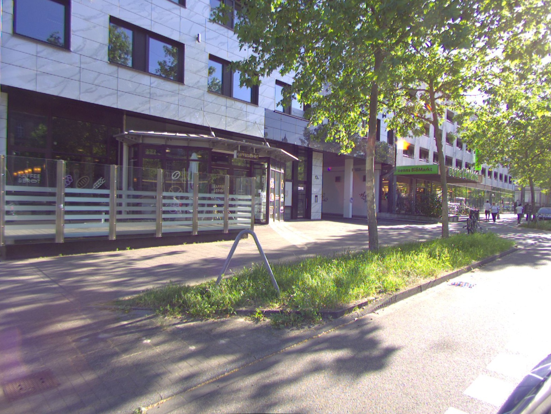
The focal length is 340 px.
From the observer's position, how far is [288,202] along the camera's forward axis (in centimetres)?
2045

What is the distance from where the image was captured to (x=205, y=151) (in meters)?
13.6

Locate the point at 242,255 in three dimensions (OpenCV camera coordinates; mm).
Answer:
(-795, 1138, 8343)

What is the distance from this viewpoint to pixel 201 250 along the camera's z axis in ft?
29.0

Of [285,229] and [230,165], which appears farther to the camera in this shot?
[230,165]

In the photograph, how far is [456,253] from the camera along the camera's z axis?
872 cm

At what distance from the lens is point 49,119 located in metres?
11.5

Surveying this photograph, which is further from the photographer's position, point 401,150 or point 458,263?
point 401,150

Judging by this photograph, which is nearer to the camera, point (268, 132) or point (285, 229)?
point (285, 229)

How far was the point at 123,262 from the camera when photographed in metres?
7.09

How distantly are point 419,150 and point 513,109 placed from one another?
25.6m

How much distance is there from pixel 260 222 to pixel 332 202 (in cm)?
1621

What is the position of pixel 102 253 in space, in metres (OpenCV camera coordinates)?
(-4.07, 1.04, 7.91)

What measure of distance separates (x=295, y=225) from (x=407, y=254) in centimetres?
868

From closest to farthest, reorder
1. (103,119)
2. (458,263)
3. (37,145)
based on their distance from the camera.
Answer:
1. (458,263)
2. (37,145)
3. (103,119)

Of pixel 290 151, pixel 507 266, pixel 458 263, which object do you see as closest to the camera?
pixel 458 263

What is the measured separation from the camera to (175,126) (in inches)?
582

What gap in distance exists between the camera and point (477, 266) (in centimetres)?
849

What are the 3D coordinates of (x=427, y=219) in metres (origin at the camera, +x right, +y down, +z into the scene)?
(10.83, 0.89, 24.80)

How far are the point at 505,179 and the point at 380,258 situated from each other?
229ft

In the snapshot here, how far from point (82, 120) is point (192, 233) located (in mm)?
6427

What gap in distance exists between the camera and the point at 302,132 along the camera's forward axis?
19.0 metres

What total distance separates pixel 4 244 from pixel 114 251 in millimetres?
2173
